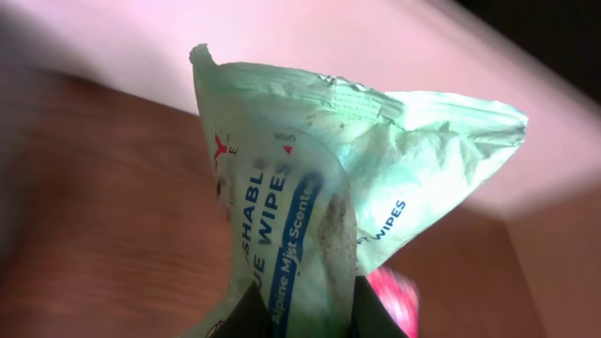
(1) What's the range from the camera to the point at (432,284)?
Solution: Maybe 72.0 centimeters.
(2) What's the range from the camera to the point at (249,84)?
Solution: Maybe 11.7 centimeters.
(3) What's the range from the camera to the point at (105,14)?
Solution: Maybe 41.8 centimeters.
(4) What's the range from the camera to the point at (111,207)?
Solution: Maybe 44.1 centimeters.
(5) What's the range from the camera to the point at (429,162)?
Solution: Maybe 12.6 centimeters.
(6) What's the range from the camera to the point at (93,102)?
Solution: Maybe 49.9 centimeters.
